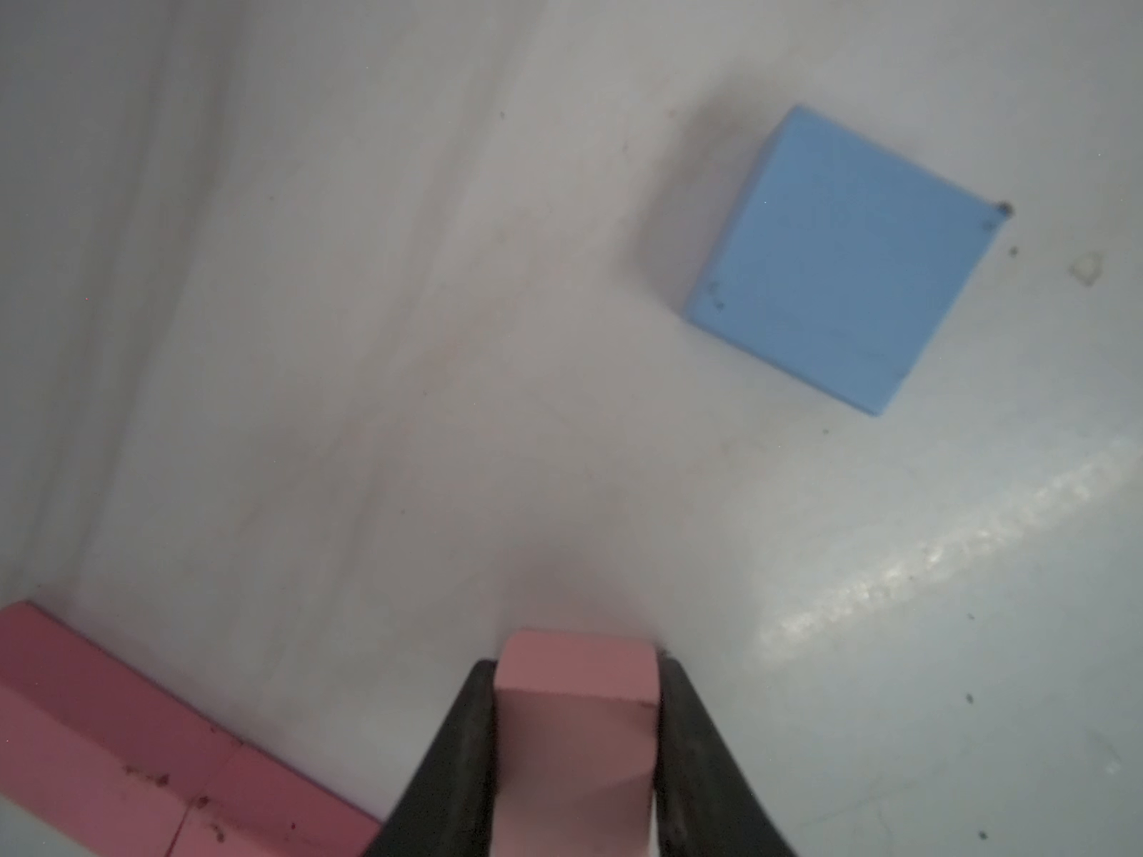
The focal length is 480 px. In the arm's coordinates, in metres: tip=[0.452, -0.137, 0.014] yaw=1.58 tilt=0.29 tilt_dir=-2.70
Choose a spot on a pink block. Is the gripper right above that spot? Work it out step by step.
Pink block: at (576, 726)
Going straight down, the gripper lands at: (577, 689)
Error right in the picture ≈ 0.001 m
Error up in the picture ≈ 0.003 m
Picture right, in the arm's axes = (cos(yaw), sin(yaw)) = (cos(1.58), sin(1.58)) = (-0.009, 1.000)
Picture up, in the arm's axes = (-sin(yaw), cos(yaw)) = (-1.000, -0.009)
Move = error right × picture right + error up × picture up = 0.001 × (-0.009, 1.000) + 0.003 × (-1.000, -0.009) = (-0.003, 0.001) m
New position = tip + move = (0.452, -0.137) + (-0.003, 0.001) = (0.449, -0.136) m
Distance to move = √((-0.003)² + 0.001²) = 0.003 m
Lined up (within 0.02 m)? 0.003 < 0.02, so yes
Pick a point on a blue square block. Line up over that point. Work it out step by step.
Blue square block: at (840, 259)
Going straight down, the gripper lands at: (577, 689)
Error right in the picture ≈ 0.037 m
Error up in the picture ≈ 0.076 m
Picture right, in the arm's axes = (cos(yaw), sin(yaw)) = (cos(1.58), sin(1.58)) = (-0.009, 1.000)
Picture up, in the arm's axes = (-sin(yaw), cos(yaw)) = (-1.000, -0.009)
Move = error right × picture right + error up × picture up = 0.037 × (-0.009, 1.000) + 0.076 × (-1.000, -0.009) = (-0.076, 0.036) m
New position = tip + move = (0.452, -0.137) + (-0.076, 0.036) = (0.376, -0.101) m
Distance to move = √((-0.076)² + 0.036²) = 0.084 m
Lined up before the move (within 0.02 m)? 0.084 ≥ 0.02, so no
